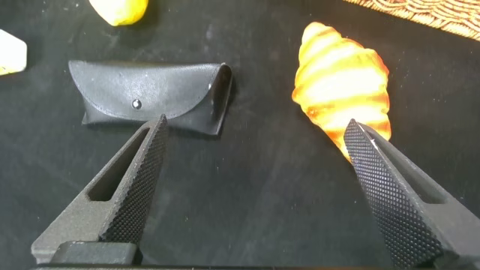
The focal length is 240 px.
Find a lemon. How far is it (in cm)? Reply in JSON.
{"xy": [121, 11], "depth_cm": 26.5}
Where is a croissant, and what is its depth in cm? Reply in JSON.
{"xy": [340, 94], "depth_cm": 20.3}
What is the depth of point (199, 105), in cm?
24.2
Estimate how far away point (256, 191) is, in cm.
24.3
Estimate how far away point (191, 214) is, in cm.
25.0
